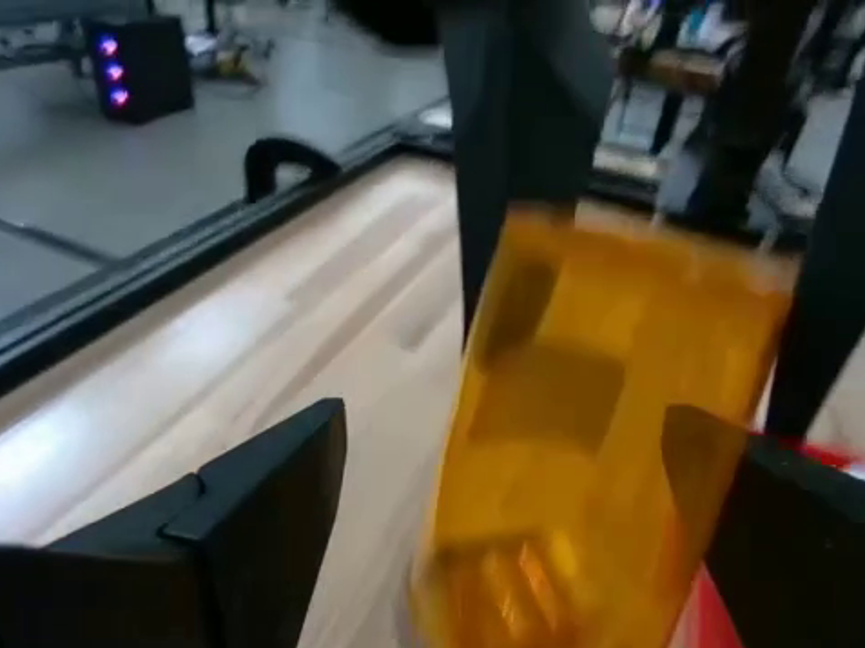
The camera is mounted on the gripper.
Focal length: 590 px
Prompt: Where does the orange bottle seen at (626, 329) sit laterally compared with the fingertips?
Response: Seen from the wrist camera, the orange bottle seen at (626, 329) is offset from the fingertips by 12 mm right.

